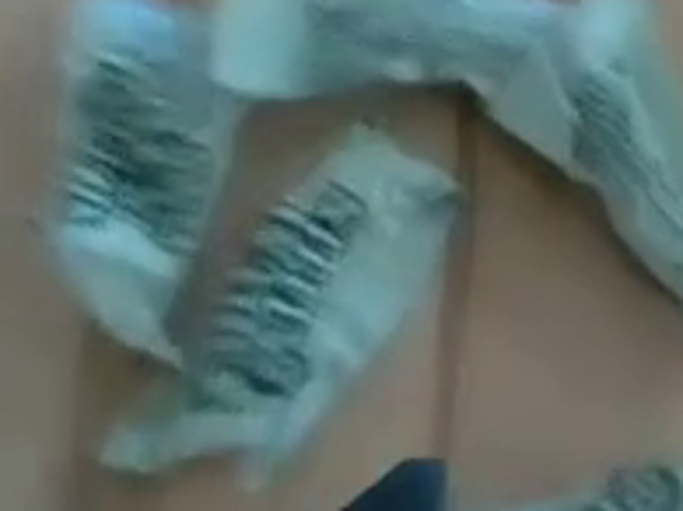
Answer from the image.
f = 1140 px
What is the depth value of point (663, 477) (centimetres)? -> ~13.5 centimetres
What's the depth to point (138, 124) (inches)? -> ~5.8 inches
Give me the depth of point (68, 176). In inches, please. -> ~5.7 inches
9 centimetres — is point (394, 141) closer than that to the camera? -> no
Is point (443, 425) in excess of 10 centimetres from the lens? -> yes
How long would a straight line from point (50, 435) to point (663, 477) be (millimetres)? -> ~74 millimetres
